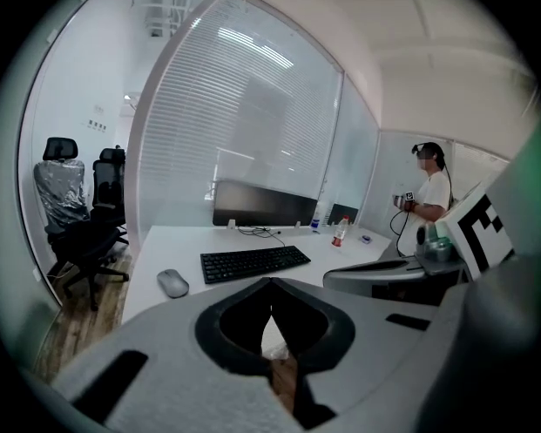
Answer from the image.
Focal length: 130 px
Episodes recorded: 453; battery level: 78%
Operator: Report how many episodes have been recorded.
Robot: 453 episodes
Operator: The mouse seen at (172, 283) — depth? In cm, please. Write numbers in words.
Robot: Twenty-six centimetres.
Operator: Tell me the distance from the viewpoint to the surface at (345, 138). In cm, please. Write numbers in words.
Robot: One hundred nine centimetres.
Operator: Which has the larger depth value, the surface at (183, 287) or the surface at (274, 249)?
Robot: The surface at (274, 249).
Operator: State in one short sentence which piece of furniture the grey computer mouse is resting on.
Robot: The mouse is on the white desk.
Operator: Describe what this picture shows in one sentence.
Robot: A wide-angle view past a gripper shows an office with a white desk holding computer equipment, office chairs on the left and a person in a white top standing on the right.
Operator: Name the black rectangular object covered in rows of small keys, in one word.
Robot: Keyboard
